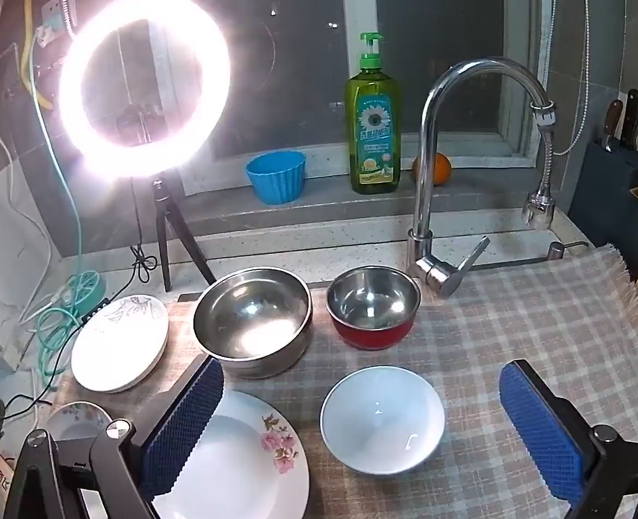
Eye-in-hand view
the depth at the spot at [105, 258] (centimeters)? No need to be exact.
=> Its depth is about 64 cm.
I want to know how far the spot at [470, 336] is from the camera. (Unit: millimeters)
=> I'd estimate 382 mm.
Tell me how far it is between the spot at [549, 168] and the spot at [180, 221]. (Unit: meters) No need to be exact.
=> Just about 0.56 m.
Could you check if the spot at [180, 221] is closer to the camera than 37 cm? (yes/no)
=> no
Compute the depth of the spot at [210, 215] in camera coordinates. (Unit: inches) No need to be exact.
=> Roughly 24 in.
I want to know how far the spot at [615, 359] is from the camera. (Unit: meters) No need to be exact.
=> Its depth is about 0.30 m.
